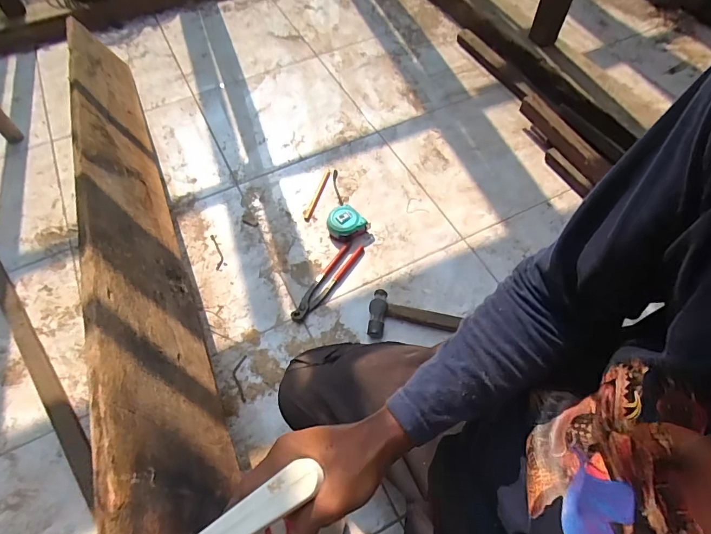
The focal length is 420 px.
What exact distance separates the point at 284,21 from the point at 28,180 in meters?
0.98

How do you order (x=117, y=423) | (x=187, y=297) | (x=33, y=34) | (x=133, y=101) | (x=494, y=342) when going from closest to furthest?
(x=494, y=342) < (x=117, y=423) < (x=187, y=297) < (x=133, y=101) < (x=33, y=34)

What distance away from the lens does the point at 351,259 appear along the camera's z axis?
0.91 metres

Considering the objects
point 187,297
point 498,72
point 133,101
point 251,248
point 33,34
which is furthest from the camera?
point 33,34

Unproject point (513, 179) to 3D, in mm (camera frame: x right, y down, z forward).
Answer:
(385, -212, 1009)

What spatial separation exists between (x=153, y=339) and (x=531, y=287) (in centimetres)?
48.0

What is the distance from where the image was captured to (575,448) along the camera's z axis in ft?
1.11

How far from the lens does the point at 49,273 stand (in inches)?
36.37

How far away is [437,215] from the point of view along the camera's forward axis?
3.184 feet

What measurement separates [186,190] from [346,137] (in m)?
0.44

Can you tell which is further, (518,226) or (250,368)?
(518,226)

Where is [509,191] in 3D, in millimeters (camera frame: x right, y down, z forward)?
(372, -182, 999)

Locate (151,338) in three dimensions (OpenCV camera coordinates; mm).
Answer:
(-275, 97, 560)

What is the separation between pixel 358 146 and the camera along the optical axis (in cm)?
111.9

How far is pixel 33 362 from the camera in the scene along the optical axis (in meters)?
0.80

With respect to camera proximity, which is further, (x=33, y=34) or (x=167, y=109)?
(x=33, y=34)

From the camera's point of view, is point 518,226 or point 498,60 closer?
point 518,226

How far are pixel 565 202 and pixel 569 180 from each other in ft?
0.24

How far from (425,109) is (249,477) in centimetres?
108.1

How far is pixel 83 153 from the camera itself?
0.73 m

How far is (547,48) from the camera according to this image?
1199 millimetres

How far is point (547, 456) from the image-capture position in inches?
13.84

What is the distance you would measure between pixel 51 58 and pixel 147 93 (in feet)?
1.41
